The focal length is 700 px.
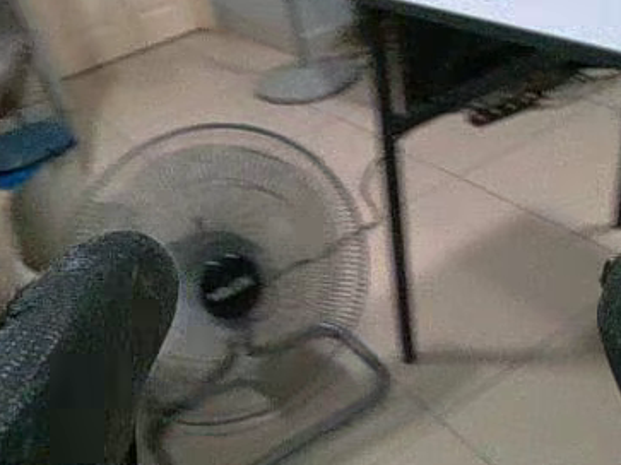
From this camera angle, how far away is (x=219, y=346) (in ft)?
3.242

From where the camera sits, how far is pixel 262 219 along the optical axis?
0.986 metres

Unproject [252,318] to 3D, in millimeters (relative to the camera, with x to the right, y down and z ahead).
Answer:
(-78, 118, 955)

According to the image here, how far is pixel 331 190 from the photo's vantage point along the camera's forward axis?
3.299 ft

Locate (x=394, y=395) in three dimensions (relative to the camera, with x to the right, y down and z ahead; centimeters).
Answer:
(13.4, 26.0, 110.5)

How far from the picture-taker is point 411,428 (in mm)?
1043

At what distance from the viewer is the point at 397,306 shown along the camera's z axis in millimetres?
1084

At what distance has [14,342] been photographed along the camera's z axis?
0.226 feet

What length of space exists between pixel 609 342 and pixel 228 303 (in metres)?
0.847

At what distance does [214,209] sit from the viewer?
3.186ft

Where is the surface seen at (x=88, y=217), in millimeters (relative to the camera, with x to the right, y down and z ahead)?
(-291, -19, 921)

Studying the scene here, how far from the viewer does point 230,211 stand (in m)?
0.976

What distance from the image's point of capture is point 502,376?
3.548ft
